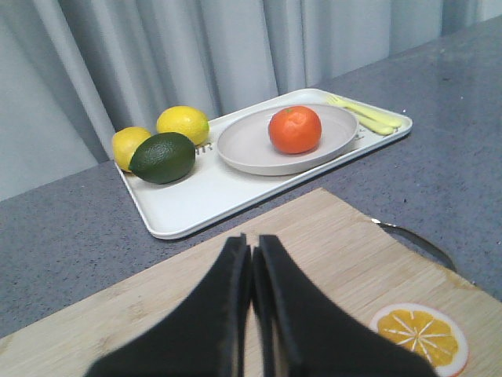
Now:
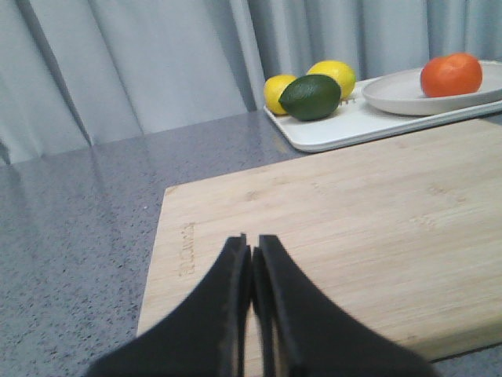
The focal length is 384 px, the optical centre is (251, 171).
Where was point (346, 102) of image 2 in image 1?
[203, 149]
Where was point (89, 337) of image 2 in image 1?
out of view
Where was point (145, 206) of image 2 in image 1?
out of view
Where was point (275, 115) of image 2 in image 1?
[128, 176]
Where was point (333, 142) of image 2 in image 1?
[192, 227]
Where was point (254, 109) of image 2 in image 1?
[105, 159]
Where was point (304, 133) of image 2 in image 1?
[162, 207]
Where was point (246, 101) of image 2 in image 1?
[94, 151]
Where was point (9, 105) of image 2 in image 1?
out of view
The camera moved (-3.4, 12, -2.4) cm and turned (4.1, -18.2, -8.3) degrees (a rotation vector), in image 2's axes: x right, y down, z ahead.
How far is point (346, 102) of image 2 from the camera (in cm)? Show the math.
Same point in image 1: (203, 149)
Lens distortion: small
Without the rotation = (203, 149) rotated by (-4.1, 18.2, 8.3) degrees = (327, 179)
Disparity in y = 179 - 102 = 77 px
Pixels from centre = 179 - 171 = 8 px
Depth = (focal length · move down - pixels from centre · move ahead) / disparity = (384 · 12 - 8 · (-2.4)) / 77 = (4608 - (-19.2)) / 77 = 4627.2 / 77 = 60.1 cm
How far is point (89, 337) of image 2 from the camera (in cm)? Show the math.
Same point in image 1: out of view, so can't triangulate
Depth ≈ 22.9 cm
